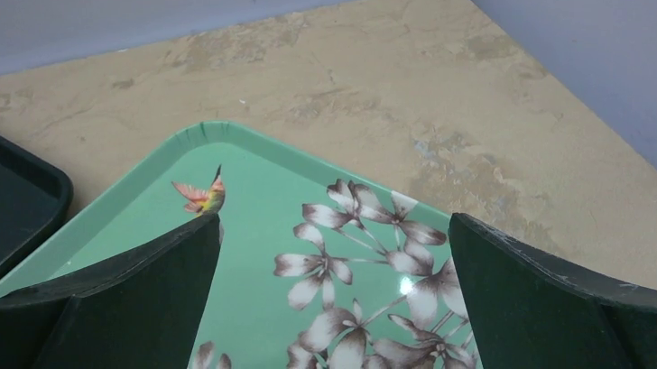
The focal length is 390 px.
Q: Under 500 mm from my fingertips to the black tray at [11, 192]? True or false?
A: True.
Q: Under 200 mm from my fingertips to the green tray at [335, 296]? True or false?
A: True.
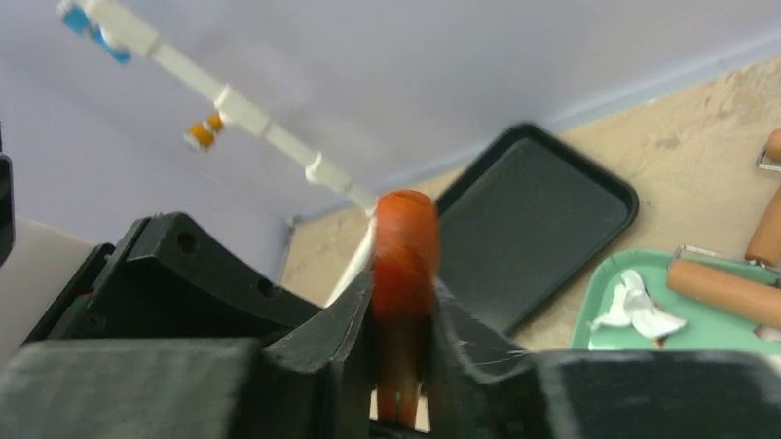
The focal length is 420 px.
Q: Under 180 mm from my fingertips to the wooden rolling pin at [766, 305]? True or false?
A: False.
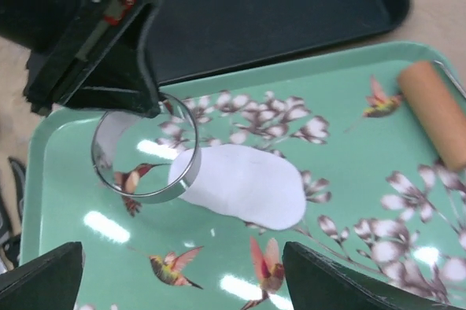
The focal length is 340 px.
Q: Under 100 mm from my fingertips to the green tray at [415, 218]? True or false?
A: False.
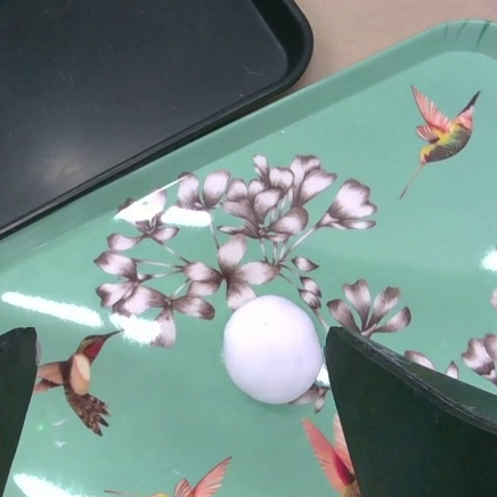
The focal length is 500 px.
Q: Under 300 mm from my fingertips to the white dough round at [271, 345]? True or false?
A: True.
